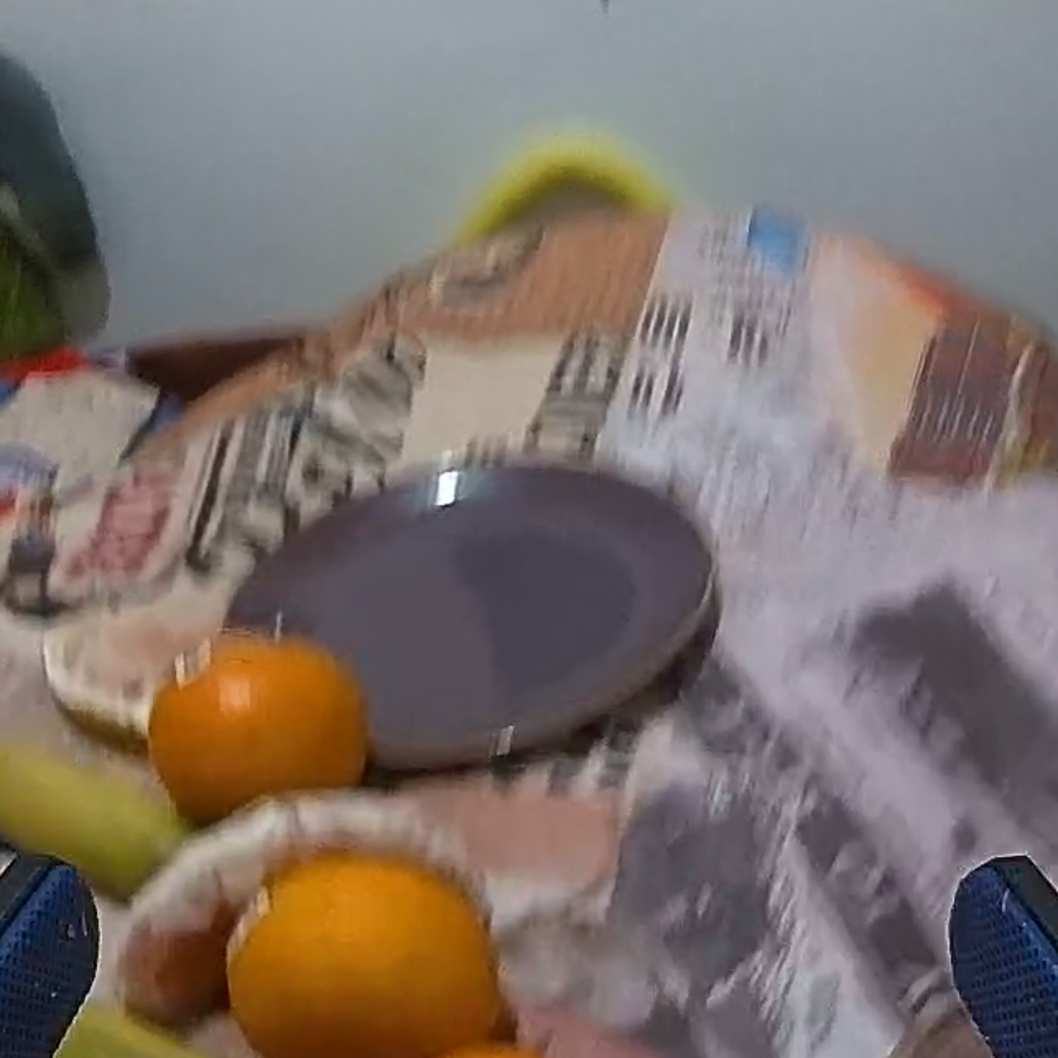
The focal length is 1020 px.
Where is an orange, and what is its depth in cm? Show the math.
Location: (252, 718)
Endpoints: (148, 745), (361, 690)
Span in pixels = √((361 − 148)² + (745 − 690)²) = 220 px
Real span ≈ 6.5 cm
Distance = focal length × real span ÷ span in pixels = 1020 × 6.5 ÷ 220 = 30.1 cm
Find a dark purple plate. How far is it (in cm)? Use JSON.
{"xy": [499, 606], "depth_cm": 41.2}
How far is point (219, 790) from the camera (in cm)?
27.4
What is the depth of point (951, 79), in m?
1.298
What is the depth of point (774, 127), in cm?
140.6
